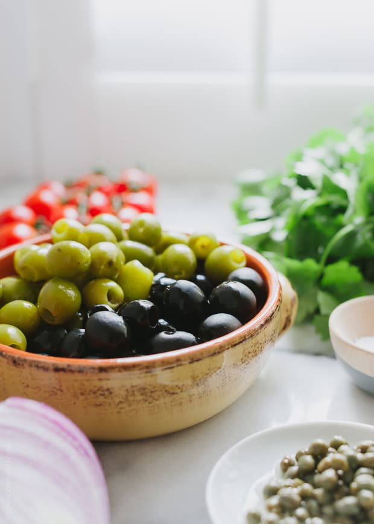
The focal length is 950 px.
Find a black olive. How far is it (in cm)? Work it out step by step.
Position in the image: (170, 341)
Edge pixels: (145, 348), (195, 337)
Apparent size = sqrt((195 - 145)^2 + (348 - 337)^2) = 51 px
Physical size: about 2.1 cm
Distance = focal length * physical size / apparent size = 950 * 2.1 / 51 = 39.1 cm
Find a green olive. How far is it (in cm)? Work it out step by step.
Position in the image: (58, 301)
Edge pixels: (50, 323), (66, 280)
Apparent size = sqrt((66 - 50)^2 + (323 - 280)^2) = 46 px
Physical size: about 1.9 cm
Distance = focal length * physical size / apparent size = 950 * 1.9 / 46 = 39.2 cm
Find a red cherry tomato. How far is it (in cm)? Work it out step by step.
Position in the image: (91, 180)
Edge pixels: (70, 185), (108, 178)
Apparent size = sqrt((108 - 70)^2 + (185 - 178)^2) = 39 px
Physical size: about 2.8 cm
Distance = focal length * physical size / apparent size = 950 * 2.8 / 39 = 68.2 cm
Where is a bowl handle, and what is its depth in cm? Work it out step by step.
Position in the image: (287, 304)
Edge pixels: (286, 277), (287, 330)
Apparent size = sqrt((287 - 286)^2 + (330 - 277)^2) = 53 px
Physical size: about 2.4 cm
Distance = focal length * physical size / apparent size = 950 * 2.4 / 53 = 43.0 cm
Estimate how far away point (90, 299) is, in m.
0.405
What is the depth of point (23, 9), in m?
0.733
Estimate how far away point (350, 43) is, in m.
0.745
